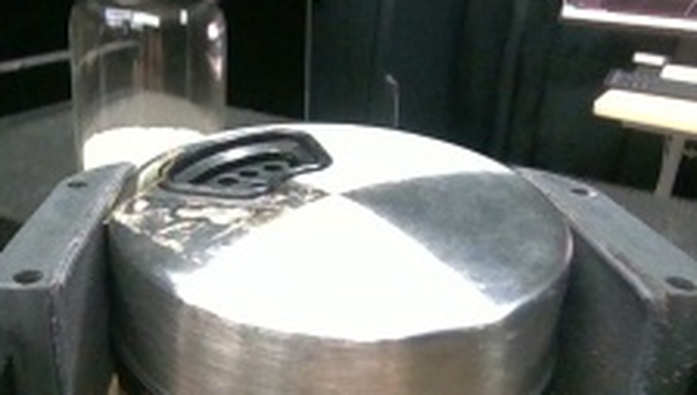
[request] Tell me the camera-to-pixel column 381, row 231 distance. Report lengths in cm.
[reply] 8.0
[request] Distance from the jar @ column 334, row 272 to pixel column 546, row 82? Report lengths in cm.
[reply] 197.9
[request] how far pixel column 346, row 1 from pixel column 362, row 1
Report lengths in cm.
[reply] 3.8
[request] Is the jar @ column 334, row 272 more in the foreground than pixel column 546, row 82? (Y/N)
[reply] Y
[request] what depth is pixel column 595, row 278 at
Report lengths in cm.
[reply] 8.0
